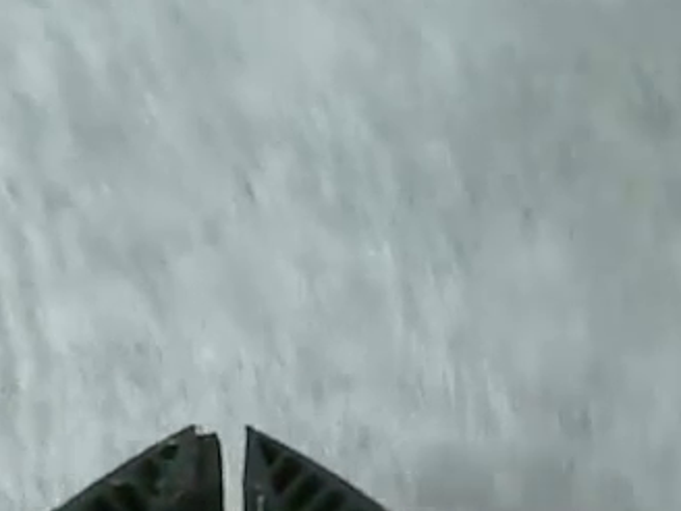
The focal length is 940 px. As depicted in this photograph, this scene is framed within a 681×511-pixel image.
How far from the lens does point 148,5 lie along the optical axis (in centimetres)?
19.2

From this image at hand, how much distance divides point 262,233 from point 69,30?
5.7cm

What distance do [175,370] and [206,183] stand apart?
0.136 ft

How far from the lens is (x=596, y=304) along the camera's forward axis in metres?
0.212

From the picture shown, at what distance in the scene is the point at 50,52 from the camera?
19.2 cm

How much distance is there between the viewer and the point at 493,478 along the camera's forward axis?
0.216m

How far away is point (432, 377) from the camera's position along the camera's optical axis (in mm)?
210

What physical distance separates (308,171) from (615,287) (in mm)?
72

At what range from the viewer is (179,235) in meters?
0.200

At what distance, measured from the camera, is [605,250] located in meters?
0.211

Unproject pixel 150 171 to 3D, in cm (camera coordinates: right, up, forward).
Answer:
(-4.0, 1.8, 19.7)

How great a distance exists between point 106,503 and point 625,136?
142mm

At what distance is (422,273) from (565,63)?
0.052 metres

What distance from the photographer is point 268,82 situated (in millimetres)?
197

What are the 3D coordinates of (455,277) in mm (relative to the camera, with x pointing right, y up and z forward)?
(25, -5, 208)

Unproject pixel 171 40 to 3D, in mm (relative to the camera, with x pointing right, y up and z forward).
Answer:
(-34, 44, 194)

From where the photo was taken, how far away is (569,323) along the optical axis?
21.2cm

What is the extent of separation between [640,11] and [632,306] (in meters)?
0.062
